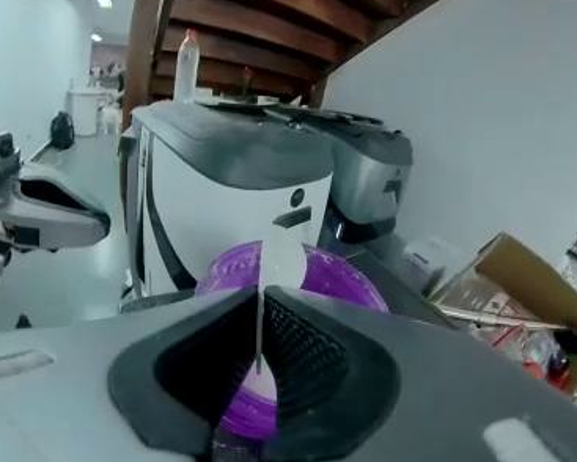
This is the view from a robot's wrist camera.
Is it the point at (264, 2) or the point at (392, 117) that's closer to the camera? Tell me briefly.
The point at (264, 2) sits closer.
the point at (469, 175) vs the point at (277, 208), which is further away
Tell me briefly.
I think the point at (469, 175).
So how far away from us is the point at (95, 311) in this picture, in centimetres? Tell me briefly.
It's about 109.1 cm away.
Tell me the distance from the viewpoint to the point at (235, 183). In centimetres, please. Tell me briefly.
Estimated at 45.4 cm.
